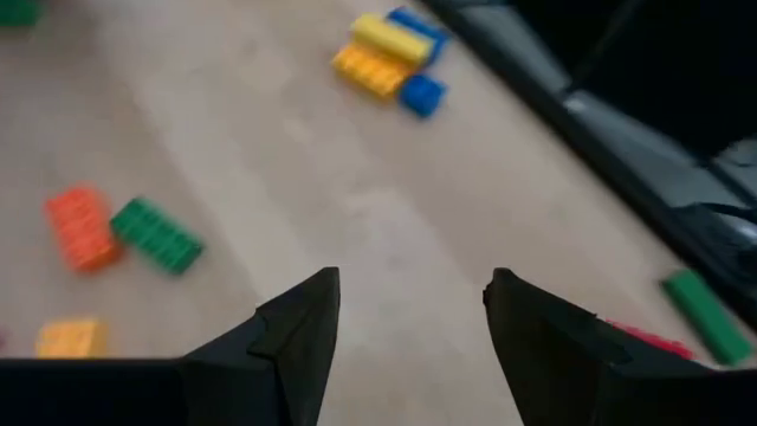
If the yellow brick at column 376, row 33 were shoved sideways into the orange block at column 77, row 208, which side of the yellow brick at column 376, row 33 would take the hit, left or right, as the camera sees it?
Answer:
left
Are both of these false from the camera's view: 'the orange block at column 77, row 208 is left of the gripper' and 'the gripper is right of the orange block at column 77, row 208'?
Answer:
no
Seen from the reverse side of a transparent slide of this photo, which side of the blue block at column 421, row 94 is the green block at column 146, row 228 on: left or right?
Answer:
right
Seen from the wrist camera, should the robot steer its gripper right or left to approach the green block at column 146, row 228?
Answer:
left
